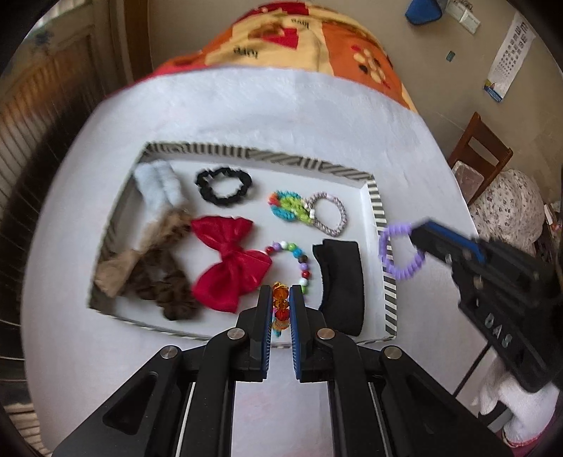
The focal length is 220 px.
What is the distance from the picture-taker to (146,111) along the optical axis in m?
0.295

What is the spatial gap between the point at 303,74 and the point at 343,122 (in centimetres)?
12.4

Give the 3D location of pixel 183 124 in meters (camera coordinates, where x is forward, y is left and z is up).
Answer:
(0.305, 0.163, 0.175)

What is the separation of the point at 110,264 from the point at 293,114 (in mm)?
346

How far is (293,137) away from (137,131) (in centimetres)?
27.5

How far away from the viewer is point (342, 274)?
219 millimetres

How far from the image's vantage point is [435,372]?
0.211 m

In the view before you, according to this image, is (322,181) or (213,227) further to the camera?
(322,181)

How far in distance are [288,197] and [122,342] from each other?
265mm

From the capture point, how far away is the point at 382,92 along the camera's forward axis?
0.385m

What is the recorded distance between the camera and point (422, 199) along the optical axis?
354mm

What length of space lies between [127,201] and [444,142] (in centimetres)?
120.3

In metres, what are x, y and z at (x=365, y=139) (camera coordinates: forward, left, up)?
(0.368, -0.159, 0.170)

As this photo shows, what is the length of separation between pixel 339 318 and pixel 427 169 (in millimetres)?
404

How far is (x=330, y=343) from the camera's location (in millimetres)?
73

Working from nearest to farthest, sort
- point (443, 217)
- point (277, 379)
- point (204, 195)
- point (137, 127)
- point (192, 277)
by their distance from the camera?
point (277, 379), point (192, 277), point (204, 195), point (137, 127), point (443, 217)

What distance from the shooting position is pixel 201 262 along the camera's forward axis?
22.6 cm

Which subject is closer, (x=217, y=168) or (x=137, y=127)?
(x=217, y=168)

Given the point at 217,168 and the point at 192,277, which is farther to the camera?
the point at 217,168

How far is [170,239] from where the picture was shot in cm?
21.3

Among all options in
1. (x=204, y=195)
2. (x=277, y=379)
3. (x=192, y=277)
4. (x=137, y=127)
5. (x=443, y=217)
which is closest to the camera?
(x=277, y=379)

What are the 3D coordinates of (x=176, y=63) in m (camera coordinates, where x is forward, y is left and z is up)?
(0.305, 0.211, 0.337)

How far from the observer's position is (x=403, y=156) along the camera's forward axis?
1.269ft
